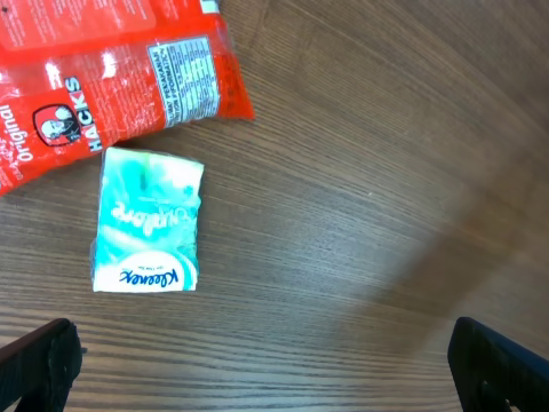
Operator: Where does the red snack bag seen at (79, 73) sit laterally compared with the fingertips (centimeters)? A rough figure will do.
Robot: 8 cm left
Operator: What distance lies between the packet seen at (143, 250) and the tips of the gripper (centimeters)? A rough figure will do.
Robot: Roughly 11 cm
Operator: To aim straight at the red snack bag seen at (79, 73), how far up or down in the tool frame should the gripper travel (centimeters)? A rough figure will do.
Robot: 5 cm up
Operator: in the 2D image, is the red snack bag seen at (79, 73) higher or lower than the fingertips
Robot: Higher
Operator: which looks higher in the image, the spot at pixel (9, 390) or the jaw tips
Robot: The jaw tips
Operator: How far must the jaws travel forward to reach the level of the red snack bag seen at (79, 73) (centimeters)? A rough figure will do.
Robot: Roughly 10 cm
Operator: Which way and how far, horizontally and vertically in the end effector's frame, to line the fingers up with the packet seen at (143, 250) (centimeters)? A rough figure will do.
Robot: 6 cm left and 3 cm down
